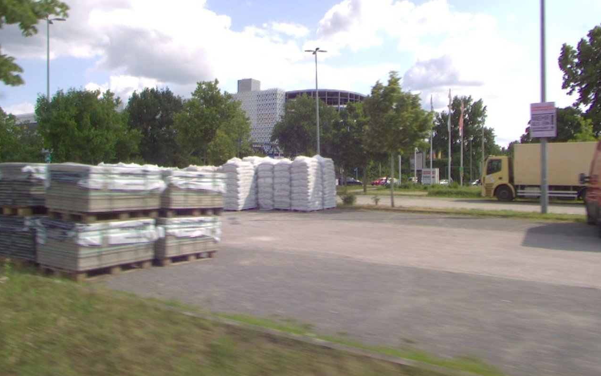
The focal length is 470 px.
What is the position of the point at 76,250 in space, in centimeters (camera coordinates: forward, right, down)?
(572, -278, 74)

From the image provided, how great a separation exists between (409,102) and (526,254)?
33.9 feet

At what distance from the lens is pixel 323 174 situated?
1976cm

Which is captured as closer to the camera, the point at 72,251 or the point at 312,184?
the point at 72,251

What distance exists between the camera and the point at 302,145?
67145 mm

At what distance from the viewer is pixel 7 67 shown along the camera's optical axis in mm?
6375

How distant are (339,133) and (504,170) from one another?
13111mm

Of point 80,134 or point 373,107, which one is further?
point 80,134

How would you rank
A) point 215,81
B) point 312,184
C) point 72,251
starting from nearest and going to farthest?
point 72,251 < point 312,184 < point 215,81

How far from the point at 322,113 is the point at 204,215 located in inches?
2508

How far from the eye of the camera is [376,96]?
19635 millimetres

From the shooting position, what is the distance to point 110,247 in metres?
6.05

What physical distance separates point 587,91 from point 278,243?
53.6 metres

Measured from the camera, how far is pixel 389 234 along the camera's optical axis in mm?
12274

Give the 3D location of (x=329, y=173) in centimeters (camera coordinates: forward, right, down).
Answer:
(2014, 124, -62)

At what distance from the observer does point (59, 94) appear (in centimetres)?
3205

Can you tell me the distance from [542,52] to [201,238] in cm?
1517

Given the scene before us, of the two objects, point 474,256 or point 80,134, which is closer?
point 474,256

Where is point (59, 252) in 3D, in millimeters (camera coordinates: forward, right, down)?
(5873, -3073, 789)

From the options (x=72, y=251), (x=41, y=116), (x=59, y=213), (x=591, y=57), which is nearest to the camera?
(x=72, y=251)

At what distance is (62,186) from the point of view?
5.99 m

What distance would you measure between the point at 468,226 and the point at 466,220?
170 centimetres

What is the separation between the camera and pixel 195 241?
743cm
